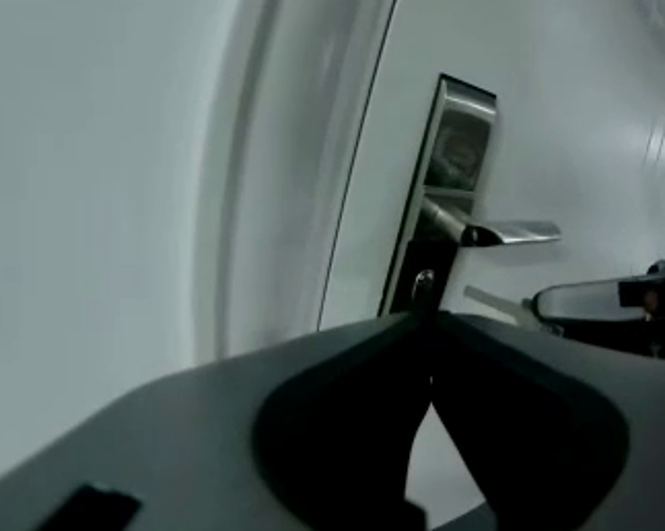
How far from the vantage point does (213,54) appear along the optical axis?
15.9 centimetres

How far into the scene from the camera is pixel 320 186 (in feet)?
0.78

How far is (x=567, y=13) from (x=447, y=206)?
279 mm

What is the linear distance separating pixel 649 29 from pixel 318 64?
22.58 inches

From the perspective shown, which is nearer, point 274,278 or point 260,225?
point 260,225

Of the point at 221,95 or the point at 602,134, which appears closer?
the point at 221,95

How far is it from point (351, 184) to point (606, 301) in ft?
0.70

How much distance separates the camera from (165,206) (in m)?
0.21

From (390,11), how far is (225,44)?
0.427 feet

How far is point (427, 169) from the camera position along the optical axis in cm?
25.3

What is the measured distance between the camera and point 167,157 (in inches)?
7.68

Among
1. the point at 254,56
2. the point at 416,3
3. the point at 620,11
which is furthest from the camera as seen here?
the point at 620,11

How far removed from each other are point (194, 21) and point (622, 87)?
21.37 inches

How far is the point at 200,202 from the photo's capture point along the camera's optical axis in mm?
201

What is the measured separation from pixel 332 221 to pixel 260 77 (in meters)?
0.13

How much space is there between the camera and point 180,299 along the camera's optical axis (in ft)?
0.81

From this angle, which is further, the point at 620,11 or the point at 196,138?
the point at 620,11

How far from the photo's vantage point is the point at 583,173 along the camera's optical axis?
32.8 centimetres

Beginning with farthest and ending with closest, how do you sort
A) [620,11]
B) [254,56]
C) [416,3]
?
[620,11], [416,3], [254,56]

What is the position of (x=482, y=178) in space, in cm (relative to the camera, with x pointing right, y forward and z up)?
(15.2, 28.4, 8.5)

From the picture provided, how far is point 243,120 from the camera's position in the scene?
18.2cm

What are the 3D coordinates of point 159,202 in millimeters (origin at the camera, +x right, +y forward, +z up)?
(-120, 210, 36)

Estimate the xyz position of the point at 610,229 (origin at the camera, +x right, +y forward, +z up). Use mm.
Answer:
(485, 416, 31)
